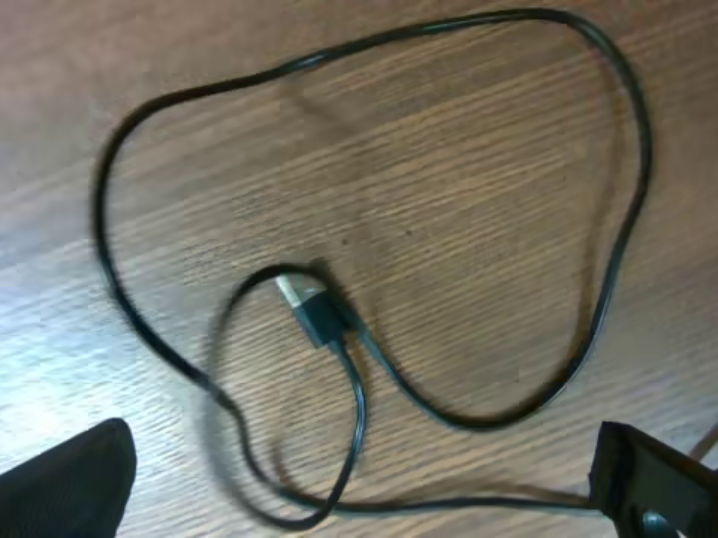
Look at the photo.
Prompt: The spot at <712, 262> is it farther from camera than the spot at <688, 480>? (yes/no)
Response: Yes

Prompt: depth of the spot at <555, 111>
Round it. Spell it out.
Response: Seventeen centimetres

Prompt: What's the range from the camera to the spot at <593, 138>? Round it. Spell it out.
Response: Seventeen centimetres

